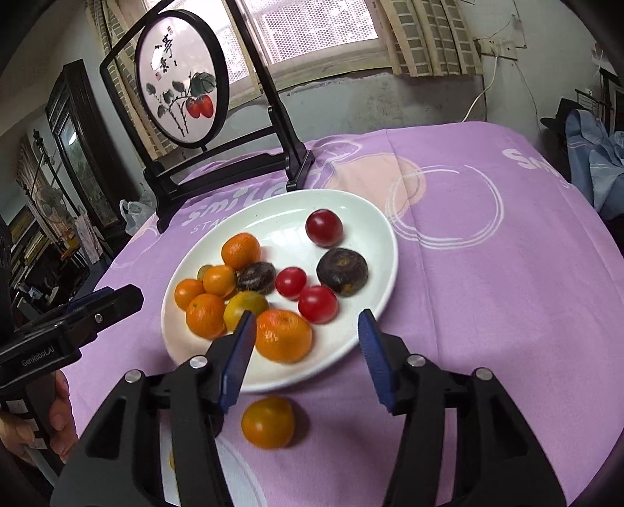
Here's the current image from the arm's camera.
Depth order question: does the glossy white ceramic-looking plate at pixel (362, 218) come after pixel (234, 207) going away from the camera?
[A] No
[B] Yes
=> [A] No
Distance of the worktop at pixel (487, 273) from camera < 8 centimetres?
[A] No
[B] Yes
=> [A] No
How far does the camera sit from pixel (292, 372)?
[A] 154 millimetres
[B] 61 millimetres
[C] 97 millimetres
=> [A] 154 millimetres
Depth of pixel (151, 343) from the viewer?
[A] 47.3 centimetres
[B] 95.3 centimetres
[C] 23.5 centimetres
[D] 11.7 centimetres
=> [C] 23.5 centimetres
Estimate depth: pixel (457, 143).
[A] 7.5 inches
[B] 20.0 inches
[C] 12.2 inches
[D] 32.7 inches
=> [C] 12.2 inches
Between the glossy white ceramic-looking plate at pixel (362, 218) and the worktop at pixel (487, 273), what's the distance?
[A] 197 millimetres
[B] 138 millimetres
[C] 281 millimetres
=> [B] 138 millimetres
